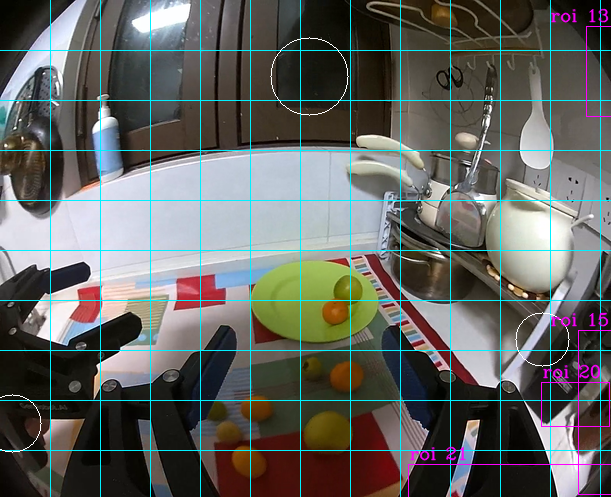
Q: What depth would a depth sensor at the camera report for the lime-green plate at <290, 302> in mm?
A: About 411 mm
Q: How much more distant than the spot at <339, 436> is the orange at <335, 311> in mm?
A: About 174 mm
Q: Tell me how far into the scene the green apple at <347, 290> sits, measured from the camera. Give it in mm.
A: About 388 mm
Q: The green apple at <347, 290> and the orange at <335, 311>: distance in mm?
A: About 52 mm
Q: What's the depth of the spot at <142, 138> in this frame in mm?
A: About 354 mm
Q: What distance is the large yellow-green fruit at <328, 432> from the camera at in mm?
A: About 181 mm
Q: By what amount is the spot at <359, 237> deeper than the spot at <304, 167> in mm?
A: About 114 mm
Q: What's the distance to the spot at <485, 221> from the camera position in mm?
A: About 277 mm
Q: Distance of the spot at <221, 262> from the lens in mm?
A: About 462 mm
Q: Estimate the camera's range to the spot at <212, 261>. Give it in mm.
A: About 459 mm
